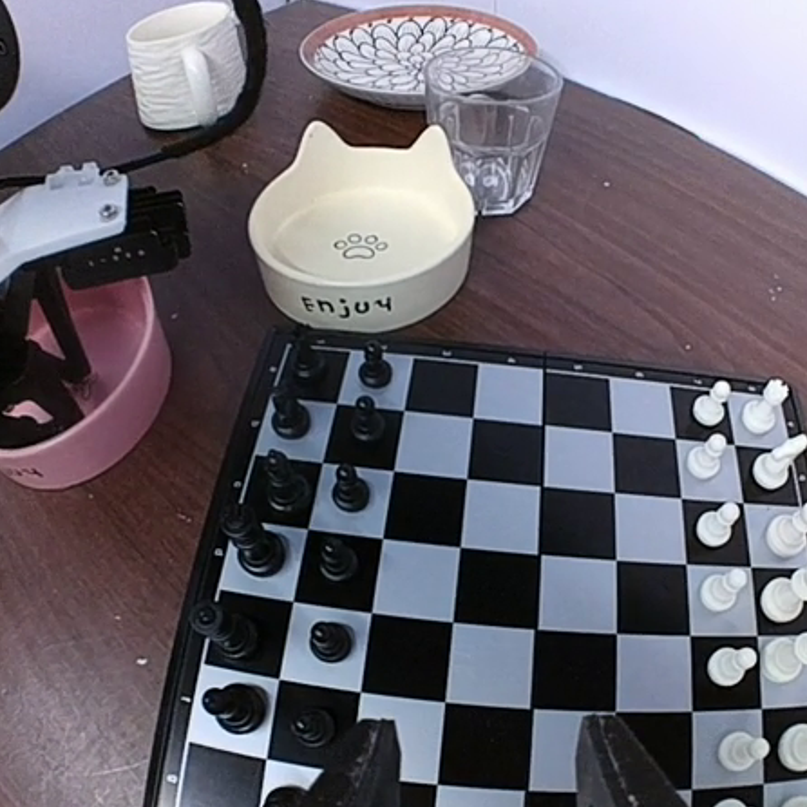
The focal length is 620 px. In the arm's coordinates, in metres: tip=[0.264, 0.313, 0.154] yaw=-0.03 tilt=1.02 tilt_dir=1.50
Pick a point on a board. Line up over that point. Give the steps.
Board: pixel (520, 599)
Spot straight below the gripper: (469, 773)
Error right in the picture ≈ 0.021 m
Error up in the picture ≈ 0.068 m
Picture right, in the arm's axes = (cos(yaw), sin(yaw)) = (cos(-0.03), sin(-0.03)) = (1.000, -0.030)
Picture up, in the arm's axes = (-sin(yaw), cos(yaw)) = (0.030, 1.000)
Move = error right · picture right + error up · picture up = 0.021 · (1.000, -0.030) + 0.068 · (0.030, 1.000) = (0.023, 0.067) m
Goal = tip + move = (0.264, 0.313) + (0.023, 0.067) = (0.287, 0.380) m
Length of the move = √(0.023² + 0.067²) = 0.071 m
Already lined up (within 0.02 m)? 0.071 ≥ 0.02, so no
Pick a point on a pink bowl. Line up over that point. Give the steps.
Pink bowl: pixel (122, 397)
Spot straight below the gripper: (469, 773)
Error right in the picture ≈ -0.163 m
Error up in the picture ≈ 0.147 m
Picture right, in the arm's axes = (cos(yaw), sin(yaw)) = (cos(-0.03), sin(-0.03)) = (1.000, -0.030)
Picture up, in the arm's axes = (-sin(yaw), cos(yaw)) = (0.030, 1.000)
Move = error right · picture right + error up · picture up = -0.163 · (1.000, -0.030) + 0.147 · (0.030, 1.000) = (-0.159, 0.152) m
Goal = tip + move = (0.264, 0.313) + (-0.159, 0.152) = (0.105, 0.465) m
Length of the move = √((-0.159)² + 0.152²) = 0.220 m
Already lined up (within 0.02 m)? 0.220 ≥ 0.02, so no
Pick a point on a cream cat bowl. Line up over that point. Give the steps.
Cream cat bowl: pixel (359, 232)
Spot straight below the gripper: (469, 773)
Error right in the picture ≈ -0.067 m
Error up in the picture ≈ 0.287 m
Picture right, in the arm's axes = (cos(yaw), sin(yaw)) = (cos(-0.03), sin(-0.03)) = (1.000, -0.030)
Picture up, in the arm's axes = (-sin(yaw), cos(yaw)) = (0.030, 1.000)
Move = error right · picture right + error up · picture up = -0.067 · (1.000, -0.030) + 0.287 · (0.030, 1.000) = (-0.058, 0.289) m
Goal = tip + move = (0.264, 0.313) + (-0.058, 0.289) = (0.206, 0.602) m
Length of the move = √((-0.058)² + 0.289²) = 0.295 m
Already lined up (within 0.02 m)? 0.295 ≥ 0.02, so no
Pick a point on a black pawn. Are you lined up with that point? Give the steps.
Black pawn: pixel (351, 491)
Spot straight below the gripper: (469, 773)
Error right in the picture ≈ -0.047 m
Error up in the picture ≈ 0.110 m
Picture right, in the arm's axes = (cos(yaw), sin(yaw)) = (cos(-0.03), sin(-0.03)) = (1.000, -0.030)
Picture up, in the arm's axes = (-sin(yaw), cos(yaw)) = (0.030, 1.000)
Move = error right · picture right + error up · picture up = -0.047 · (1.000, -0.030) + 0.110 · (0.030, 1.000) = (-0.044, 0.111) m
Goal = tip + move = (0.264, 0.313) + (-0.044, 0.111) = (0.220, 0.424) m
Length of the move = √((-0.044)² + 0.111²) = 0.119 m
Lined up (within 0.02 m)? 0.119 ≥ 0.02, so no
